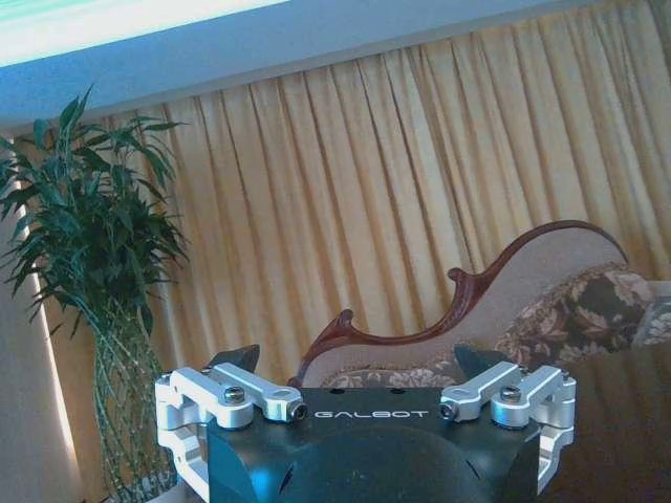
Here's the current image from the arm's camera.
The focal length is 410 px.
Which is nearer to the camera, would you say: point (415, 109) or point (359, 343)?
point (359, 343)
Tell me how far into the scene point (608, 228) sits, measured from the camera. I need it in feet. Roughly is fine. Just the number.
8
Between point (24, 403) and point (266, 250), how far is it in feet? Roughly is fine. Just the number.
5
Say the depth of point (200, 243). I need it in feet. Roughly is fine. Just the number.
8
Determine the distance from point (85, 427) to point (608, 228). I need it in feet. Roughly is fine. Just the number.
11
Say the depth of point (266, 250). I need it in feet. Roughly is fine. Just the number.
8
Can you tell how far point (24, 403) is from the camera in feet? Roughly is fine. Just the number.
7
What's the camera depth reading for point (85, 427) in feet? Roughly is fine. Just the number.
8
